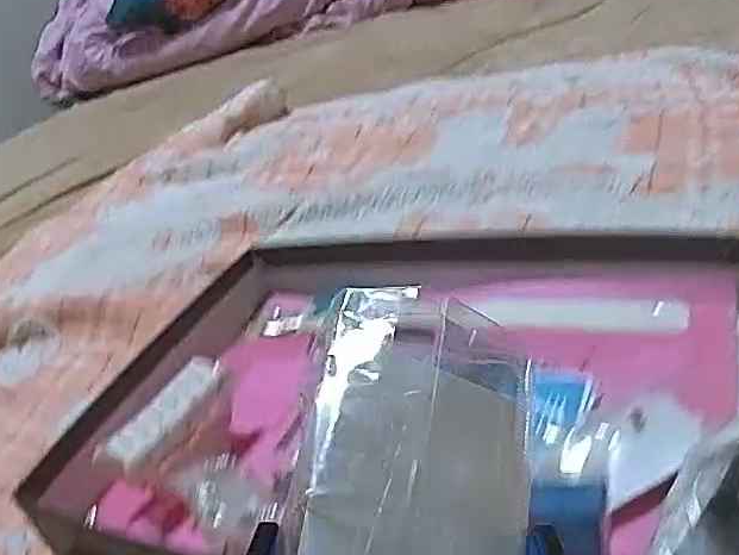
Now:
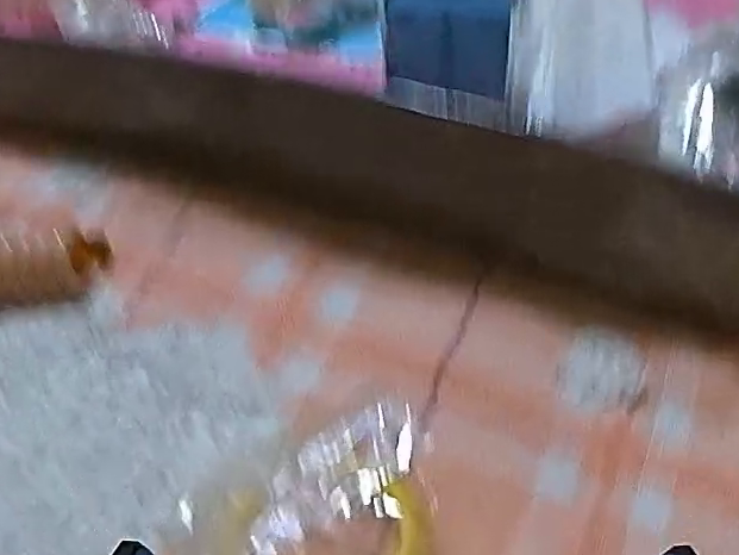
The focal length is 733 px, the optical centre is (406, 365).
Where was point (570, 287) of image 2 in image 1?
out of view
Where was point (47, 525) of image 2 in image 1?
out of view
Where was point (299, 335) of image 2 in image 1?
out of view
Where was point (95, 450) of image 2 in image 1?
out of view
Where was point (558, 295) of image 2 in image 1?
out of view
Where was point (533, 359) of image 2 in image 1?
out of view
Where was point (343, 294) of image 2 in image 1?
out of view
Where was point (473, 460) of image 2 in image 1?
out of view
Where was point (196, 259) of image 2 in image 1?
out of view
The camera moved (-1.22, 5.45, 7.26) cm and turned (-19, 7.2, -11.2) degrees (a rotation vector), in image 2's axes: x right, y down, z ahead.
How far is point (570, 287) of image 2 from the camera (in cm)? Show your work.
Same point in image 1: out of view, so can't triangulate
Estimated depth: about 16.1 cm
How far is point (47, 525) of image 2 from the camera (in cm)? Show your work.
Same point in image 1: out of view, so can't triangulate
Estimated depth: about 13.5 cm
